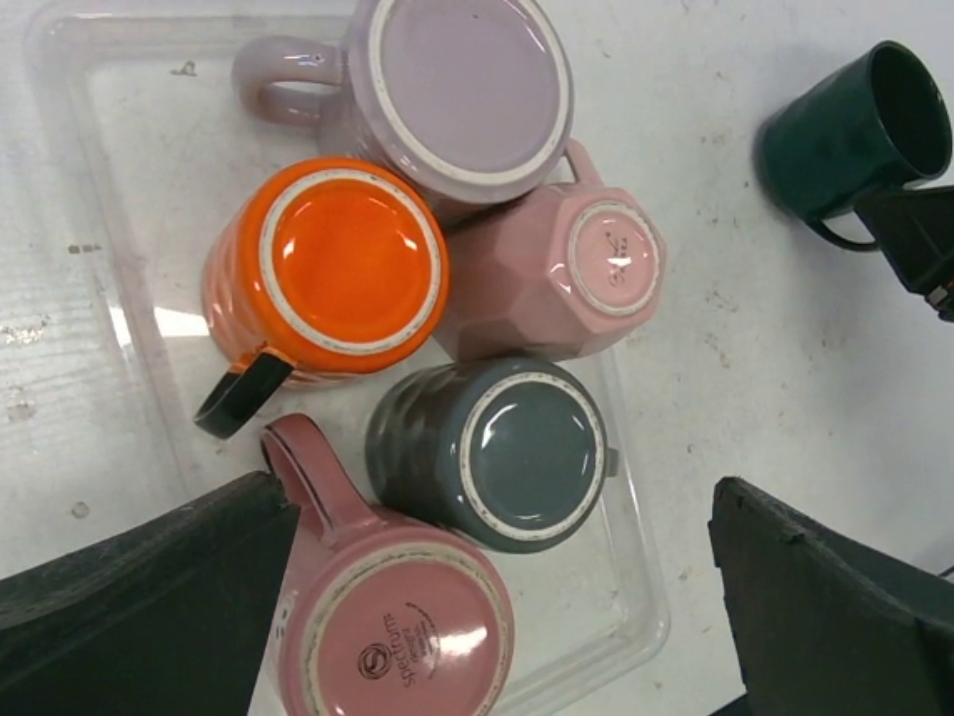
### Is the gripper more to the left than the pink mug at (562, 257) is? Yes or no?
Yes.

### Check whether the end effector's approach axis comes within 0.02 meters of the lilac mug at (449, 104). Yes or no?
No.

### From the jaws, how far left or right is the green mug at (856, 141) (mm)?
Right by 199 millimeters.

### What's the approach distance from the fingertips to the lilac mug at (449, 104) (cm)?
19.8 centimeters.

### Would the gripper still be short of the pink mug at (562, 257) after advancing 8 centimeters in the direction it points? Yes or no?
Yes.

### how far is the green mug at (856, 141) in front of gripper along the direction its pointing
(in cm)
31.1 centimeters.

